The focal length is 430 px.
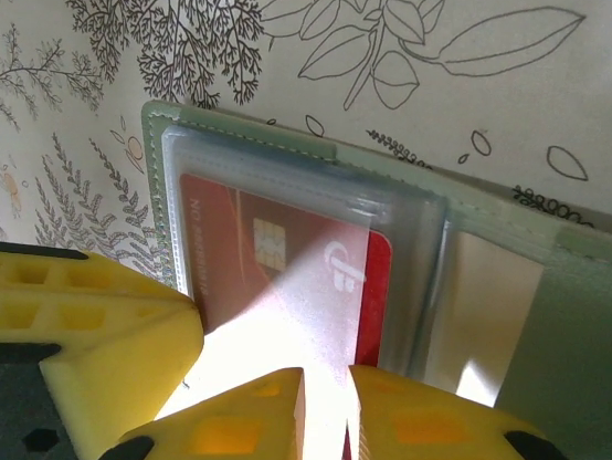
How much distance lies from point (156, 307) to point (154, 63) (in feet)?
0.212

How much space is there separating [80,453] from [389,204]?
0.268 ft

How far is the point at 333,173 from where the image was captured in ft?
0.288

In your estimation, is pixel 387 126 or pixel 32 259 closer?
pixel 387 126

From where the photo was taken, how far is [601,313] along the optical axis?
6.4 cm

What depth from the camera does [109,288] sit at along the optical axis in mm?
114

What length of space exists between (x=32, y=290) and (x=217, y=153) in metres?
0.053

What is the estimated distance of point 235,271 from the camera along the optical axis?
4.39 inches

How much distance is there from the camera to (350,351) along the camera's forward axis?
0.307ft

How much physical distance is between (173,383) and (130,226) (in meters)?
0.068

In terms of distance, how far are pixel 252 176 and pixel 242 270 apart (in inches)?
0.98

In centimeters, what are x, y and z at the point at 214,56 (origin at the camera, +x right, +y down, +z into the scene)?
(-2.2, -4.1, 10.2)

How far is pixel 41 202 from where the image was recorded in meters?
0.203

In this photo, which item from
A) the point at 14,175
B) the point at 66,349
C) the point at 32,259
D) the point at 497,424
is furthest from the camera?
the point at 14,175

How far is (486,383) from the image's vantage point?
0.080 metres

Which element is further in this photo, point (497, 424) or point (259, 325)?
point (259, 325)

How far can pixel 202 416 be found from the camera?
7.1 centimetres

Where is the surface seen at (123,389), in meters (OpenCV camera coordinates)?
(-0.040, 0.035, 0.095)

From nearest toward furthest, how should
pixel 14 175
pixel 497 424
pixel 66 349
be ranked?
1. pixel 497 424
2. pixel 66 349
3. pixel 14 175

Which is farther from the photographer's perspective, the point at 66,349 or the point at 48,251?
the point at 48,251

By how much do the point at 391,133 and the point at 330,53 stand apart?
2.0 cm

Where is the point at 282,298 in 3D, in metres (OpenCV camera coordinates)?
(-0.006, 0.016, 0.102)

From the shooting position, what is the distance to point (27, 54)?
0.160 m
